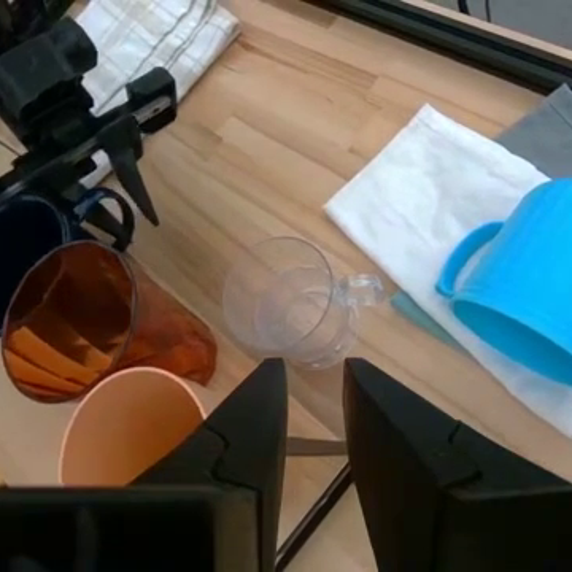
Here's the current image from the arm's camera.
How far does the arm still need to advance before the fingertips are even with the bright blue mug at 553,299?
The fingertips would draw even with the bright blue mug at 553,299 after a forward move of 12.8 cm.
how far in front of the tool tip is the plain orange cup at 143,407, along the approach
Along the gripper's pointing direction, the plain orange cup at 143,407 lies ahead of the fingertips by 11.5 cm.
How do I reposition the tool tip sideways and up or down so it's aimed at the plain orange cup at 143,407?
In the plane perpendicular to the gripper's axis, the tool must move to align with the plain orange cup at 143,407 by 7.3 cm left and 8.4 cm down.
Do you need to move left to be aligned with the bright blue mug at 553,299?
No
Is the navy mug at 27,228 left or right of the robot hand?
To bring the tool in line with the navy mug at 27,228, nudge it left.
Is the gripper going to be short of the navy mug at 27,228 even after moving 10 cm in the direction it points?
Yes
